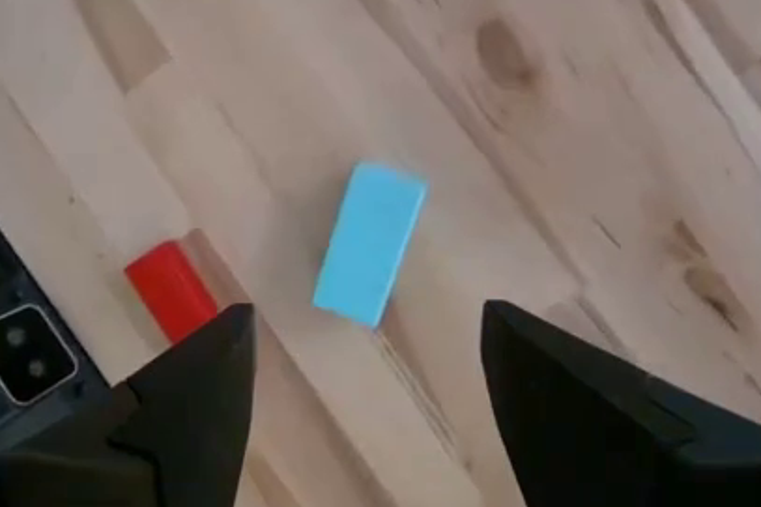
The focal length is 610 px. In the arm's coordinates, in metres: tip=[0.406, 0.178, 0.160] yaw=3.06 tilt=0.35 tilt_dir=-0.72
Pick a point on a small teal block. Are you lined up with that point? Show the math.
Small teal block: at (384, 199)
Spot straight below the gripper: (450, 210)
Error right in the image ≈ -0.024 m
Error up in the image ≈ 0.008 m
Image right, in the arm's axes = (cos(yaw), sin(yaw)) = (cos(3.06), sin(3.06)) = (-0.997, 0.082)
Image up, in the arm's axes = (-sin(yaw), cos(yaw)) = (-0.082, -0.997)
Move = error right × image right + error up × image up = -0.024 × (-0.997, 0.082) + 0.008 × (-0.082, -0.997) = (0.023, -0.010) m
Goal = tip + move = (0.406, 0.178) + (0.023, -0.010) = (0.429, 0.168) m
Length of the move = √(0.023² + (-0.010)²) = 0.025 m
Lined up (within 0.02 m)? 0.025 ≥ 0.02, so no
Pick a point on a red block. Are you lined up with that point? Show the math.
Red block: at (163, 275)
Spot straight below the gripper: (450, 210)
Error right in the image ≈ -0.129 m
Error up in the image ≈ -0.033 m
Image right, in the arm's axes = (cos(yaw), sin(yaw)) = (cos(3.06), sin(3.06)) = (-0.997, 0.082)
Image up, in the arm's axes = (-sin(yaw), cos(yaw)) = (-0.082, -0.997)
Move = error right × image right + error up × image up = -0.129 × (-0.997, 0.082) + (-0.033) × (-0.082, -0.997) = (0.131, 0.022) m
Goal = tip + move = (0.406, 0.178) + (0.131, 0.022) = (0.537, 0.200) m
Length of the move = √(0.131² + 0.022²) = 0.133 m
Lined up (within 0.02 m)? 0.133 ≥ 0.02, so no
